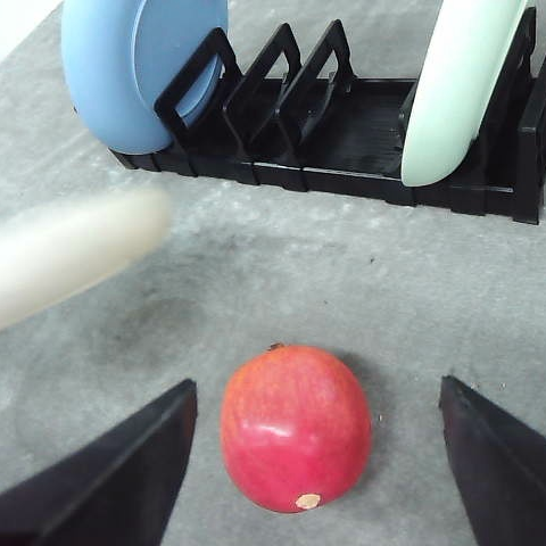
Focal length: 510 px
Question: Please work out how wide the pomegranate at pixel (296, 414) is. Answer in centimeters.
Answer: Around 7.2 cm, I'd say.

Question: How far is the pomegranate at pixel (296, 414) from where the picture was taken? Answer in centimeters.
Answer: 23.0 cm, roughly.

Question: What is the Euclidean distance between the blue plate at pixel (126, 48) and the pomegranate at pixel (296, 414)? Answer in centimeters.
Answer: Somewhere around 28.8 cm.

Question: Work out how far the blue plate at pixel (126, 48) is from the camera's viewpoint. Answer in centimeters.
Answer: Depth: 36.5 cm.

